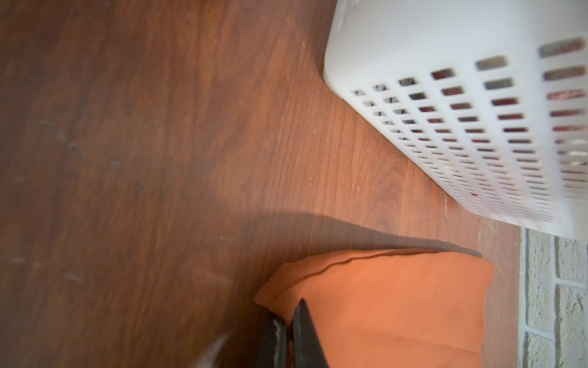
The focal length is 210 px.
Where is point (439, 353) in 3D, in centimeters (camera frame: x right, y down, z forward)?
(13.7, 14.0, 18.6)

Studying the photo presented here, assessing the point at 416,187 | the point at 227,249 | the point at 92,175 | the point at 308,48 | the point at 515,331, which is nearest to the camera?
the point at 92,175

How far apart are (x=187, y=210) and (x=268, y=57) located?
0.081m

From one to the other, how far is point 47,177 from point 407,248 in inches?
8.68

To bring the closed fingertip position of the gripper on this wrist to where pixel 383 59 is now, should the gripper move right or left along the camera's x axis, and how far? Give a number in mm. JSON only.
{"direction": "right", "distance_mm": 39}

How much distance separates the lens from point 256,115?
0.333 ft

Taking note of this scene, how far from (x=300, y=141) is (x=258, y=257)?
0.062 metres

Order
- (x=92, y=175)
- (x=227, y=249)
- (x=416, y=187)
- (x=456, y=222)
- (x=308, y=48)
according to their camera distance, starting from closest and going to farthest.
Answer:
1. (x=92, y=175)
2. (x=227, y=249)
3. (x=308, y=48)
4. (x=416, y=187)
5. (x=456, y=222)

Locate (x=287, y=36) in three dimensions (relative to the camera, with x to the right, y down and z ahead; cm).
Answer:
(-0.1, -7.8, 11.3)

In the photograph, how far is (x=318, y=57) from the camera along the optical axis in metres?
0.125

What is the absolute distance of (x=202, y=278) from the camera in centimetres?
8.6

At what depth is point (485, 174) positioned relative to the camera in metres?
0.139

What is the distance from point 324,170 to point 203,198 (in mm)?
71

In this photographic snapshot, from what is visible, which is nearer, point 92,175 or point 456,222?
point 92,175

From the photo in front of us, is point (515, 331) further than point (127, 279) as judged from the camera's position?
Yes

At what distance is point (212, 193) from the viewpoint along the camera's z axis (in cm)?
8.9

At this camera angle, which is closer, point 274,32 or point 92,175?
point 92,175

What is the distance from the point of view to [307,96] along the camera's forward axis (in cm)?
12.0

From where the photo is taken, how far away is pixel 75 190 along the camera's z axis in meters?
0.065

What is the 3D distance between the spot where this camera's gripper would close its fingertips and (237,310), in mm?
24

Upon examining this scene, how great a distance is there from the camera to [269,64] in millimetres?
106

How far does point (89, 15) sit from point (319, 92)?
0.102 metres

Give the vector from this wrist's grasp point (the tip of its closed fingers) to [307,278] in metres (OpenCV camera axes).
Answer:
(0.008, -0.009, 0.007)

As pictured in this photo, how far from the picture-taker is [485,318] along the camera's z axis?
314 mm

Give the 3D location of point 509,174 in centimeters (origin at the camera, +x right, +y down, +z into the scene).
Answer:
(13.5, -0.8, 12.6)

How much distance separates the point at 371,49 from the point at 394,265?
0.441 ft

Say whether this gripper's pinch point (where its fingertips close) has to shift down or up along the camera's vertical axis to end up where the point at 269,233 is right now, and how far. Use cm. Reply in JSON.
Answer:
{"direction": "up", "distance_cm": 2.9}
